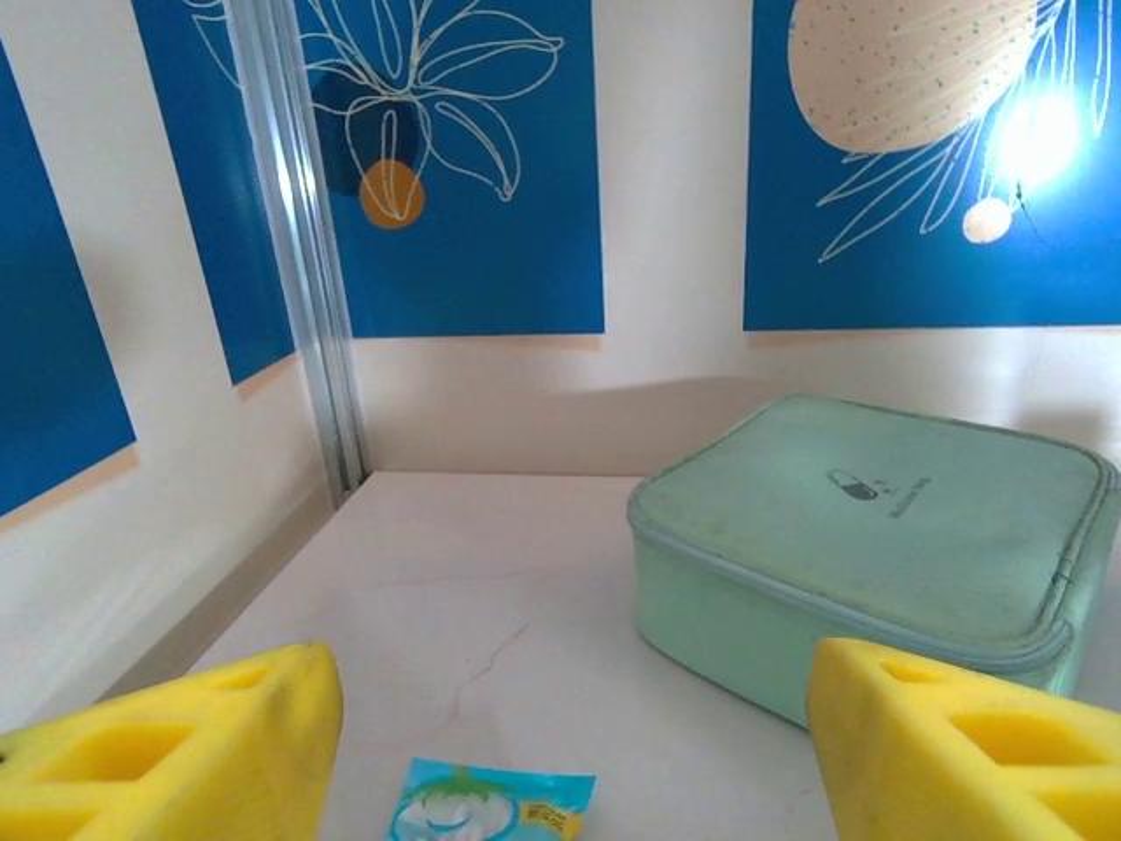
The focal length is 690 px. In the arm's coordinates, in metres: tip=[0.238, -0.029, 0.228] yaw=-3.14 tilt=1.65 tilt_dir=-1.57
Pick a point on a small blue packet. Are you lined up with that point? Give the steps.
Small blue packet: pixel (491, 806)
Going straight down, the gripper lands: below the picture
Error right in the picture ~ -0.047 m
Error up in the picture ~ 0.151 m
Picture right, in the arm's axes = (cos(yaw), sin(yaw)) = (cos(-3.14), sin(-3.14)) = (-1.000, -0.002)
Picture up, in the arm's axes = (-sin(yaw), cos(yaw)) = (0.002, -1.000)
Move = error right * picture right + error up * picture up = -0.047 * (-1.000, -0.002) + 0.151 * (0.002, -1.000) = (0.047, -0.151) m
Target = tip + move = (0.238, -0.029) + (0.047, -0.151) = (0.285, -0.180) m
Distance to move = sqrt(0.047**2 + (-0.151)**2) = 0.158 m
Lined up (within 0.02 m)? 0.158 >= 0.02, so no
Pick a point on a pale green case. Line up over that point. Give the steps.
Pale green case: pixel (878, 544)
Going straight down, the gripper lands: below the picture
Error right in the picture ~ 0.155 m
Error up in the picture ~ 0.241 m
Picture right, in the arm's axes = (cos(yaw), sin(yaw)) = (cos(-3.14), sin(-3.14)) = (-1.000, -0.002)
Picture up, in the arm's axes = (-sin(yaw), cos(yaw)) = (0.002, -1.000)
Move = error right * picture right + error up * picture up = 0.155 * (-1.000, -0.002) + 0.241 * (0.002, -1.000) = (-0.155, -0.241) m
Target = tip + move = (0.238, -0.029) + (-0.155, -0.241) = (0.083, -0.270) m
Distance to move = sqrt((-0.155)**2 + (-0.241)**2) = 0.287 m
Lined up already (within 0.02 m)? 0.287 >= 0.02, so no
